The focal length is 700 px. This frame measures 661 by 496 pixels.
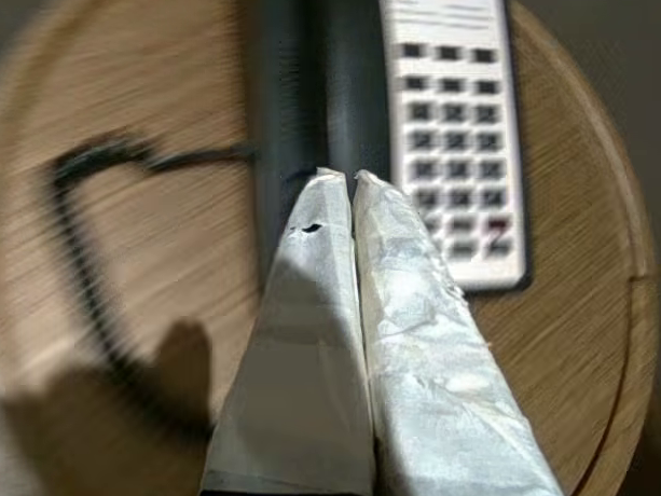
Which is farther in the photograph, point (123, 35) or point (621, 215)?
point (621, 215)

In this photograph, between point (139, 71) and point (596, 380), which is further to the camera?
point (596, 380)

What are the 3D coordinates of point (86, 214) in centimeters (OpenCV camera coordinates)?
(-12.1, -1.6, 34.0)

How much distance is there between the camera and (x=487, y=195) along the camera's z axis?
0.376 meters

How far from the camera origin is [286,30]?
0.337m

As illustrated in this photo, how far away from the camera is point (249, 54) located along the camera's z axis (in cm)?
33.3

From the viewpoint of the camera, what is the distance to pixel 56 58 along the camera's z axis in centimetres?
34.7

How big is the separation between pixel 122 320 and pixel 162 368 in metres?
0.031

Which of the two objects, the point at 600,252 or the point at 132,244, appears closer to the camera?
the point at 132,244

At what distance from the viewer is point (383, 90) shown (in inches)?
13.43

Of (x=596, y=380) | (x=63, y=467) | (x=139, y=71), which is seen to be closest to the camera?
(x=63, y=467)

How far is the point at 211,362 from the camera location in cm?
35.2

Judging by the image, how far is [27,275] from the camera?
325mm

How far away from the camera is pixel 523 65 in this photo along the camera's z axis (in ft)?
1.510

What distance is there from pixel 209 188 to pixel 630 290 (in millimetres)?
272

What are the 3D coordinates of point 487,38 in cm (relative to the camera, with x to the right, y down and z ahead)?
(8.5, -11.4, 38.5)

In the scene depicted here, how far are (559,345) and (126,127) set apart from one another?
0.920 ft

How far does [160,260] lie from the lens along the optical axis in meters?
0.351

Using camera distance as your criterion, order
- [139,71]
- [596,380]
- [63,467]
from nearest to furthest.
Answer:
[63,467] → [139,71] → [596,380]

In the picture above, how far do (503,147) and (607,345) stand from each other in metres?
0.149

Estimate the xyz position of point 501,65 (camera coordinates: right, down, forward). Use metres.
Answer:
(0.093, -0.099, 0.386)

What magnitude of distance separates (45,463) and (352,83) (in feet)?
0.742

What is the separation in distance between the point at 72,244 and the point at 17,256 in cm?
2.6
